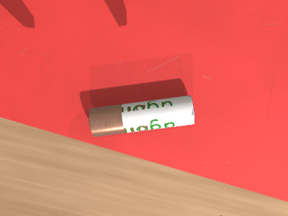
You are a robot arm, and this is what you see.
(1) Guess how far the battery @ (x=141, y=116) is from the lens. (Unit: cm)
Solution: 13.3 centimetres
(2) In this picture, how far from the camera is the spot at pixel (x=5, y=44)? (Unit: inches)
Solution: 5.6 inches
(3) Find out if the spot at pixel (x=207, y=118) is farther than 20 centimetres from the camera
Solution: no
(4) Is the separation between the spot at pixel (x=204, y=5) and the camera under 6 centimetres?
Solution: no
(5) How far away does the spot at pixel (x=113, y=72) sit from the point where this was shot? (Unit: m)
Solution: 0.143 metres
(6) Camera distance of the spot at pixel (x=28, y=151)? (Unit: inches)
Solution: 6.1 inches
